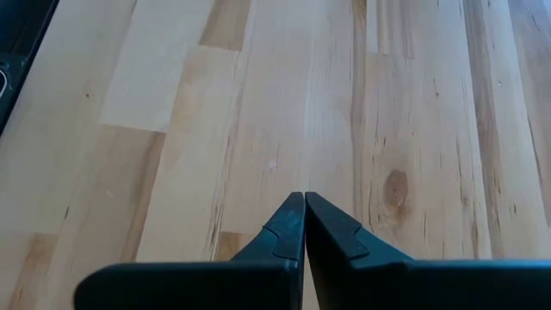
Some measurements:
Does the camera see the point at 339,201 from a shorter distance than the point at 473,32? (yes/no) yes
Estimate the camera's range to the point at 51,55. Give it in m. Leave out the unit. 0.184
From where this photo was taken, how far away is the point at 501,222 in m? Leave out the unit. 0.189
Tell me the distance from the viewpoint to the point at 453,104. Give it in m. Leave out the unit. 0.212
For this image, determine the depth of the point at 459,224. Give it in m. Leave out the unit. 0.185
